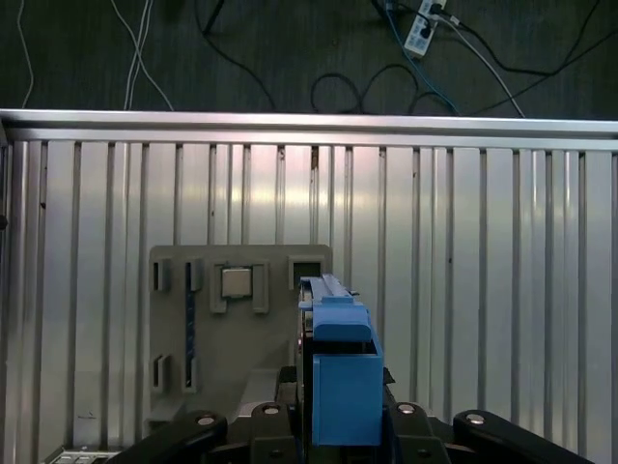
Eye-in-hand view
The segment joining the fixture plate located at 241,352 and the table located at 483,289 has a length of 293 mm.
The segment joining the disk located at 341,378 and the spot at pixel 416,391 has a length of 378 mm.
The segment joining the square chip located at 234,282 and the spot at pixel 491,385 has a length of 323 mm.
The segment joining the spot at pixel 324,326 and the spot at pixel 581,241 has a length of 469 mm.
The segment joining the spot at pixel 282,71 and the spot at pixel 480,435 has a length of 1351 mm.
